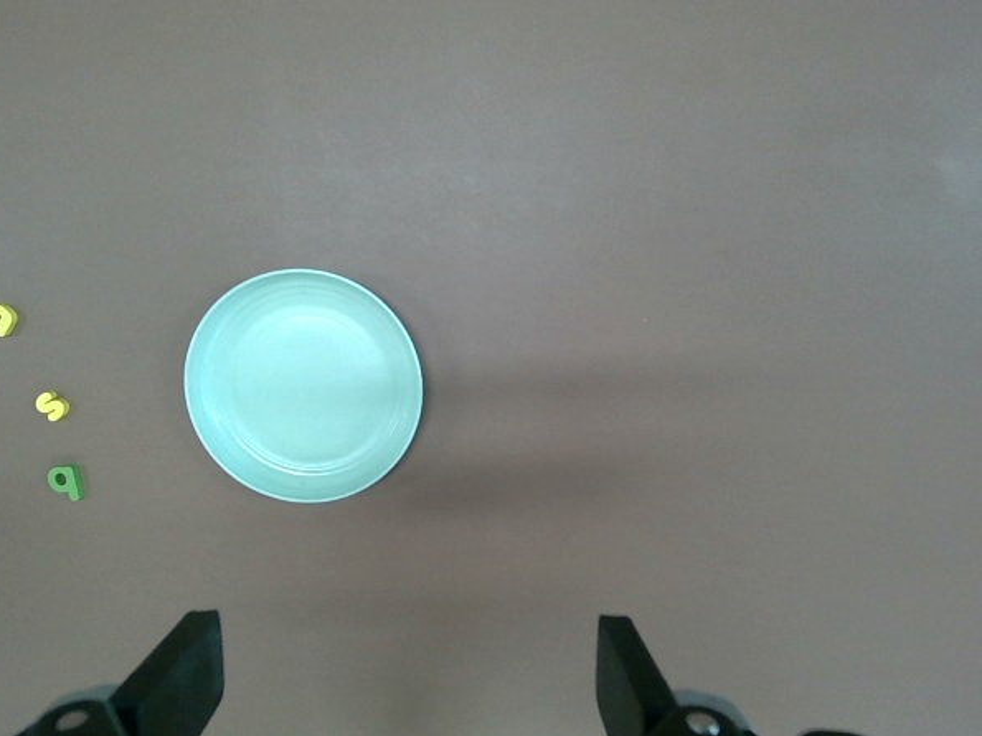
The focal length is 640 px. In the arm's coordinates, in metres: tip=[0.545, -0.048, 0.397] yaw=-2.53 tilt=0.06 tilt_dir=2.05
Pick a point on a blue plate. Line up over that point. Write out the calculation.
Blue plate: at (306, 391)
Where the gripper would land: (444, 389)
Gap right in the picture ≈ -0.119 m
Gap up in the picture ≈ 0.001 m
Picture right, in the arm's axes = (cos(yaw), sin(yaw)) = (cos(-2.53), sin(-2.53)) = (-0.819, -0.574)
Picture up, in the arm's axes = (-sin(yaw), cos(yaw)) = (0.574, -0.819)
Move = gap right × picture right + gap up × picture up = -0.119 × (-0.819, -0.574) + 0.001 × (0.574, -0.819) = (0.098, 0.067) m
New position = tip + move = (0.545, -0.048) + (0.098, 0.067) = (0.643, 0.019) m
Distance to move = √(0.098² + 0.067²) = 0.119 m
Lined up before the move (within 0.02 m)? 0.119 ≥ 0.02, so no
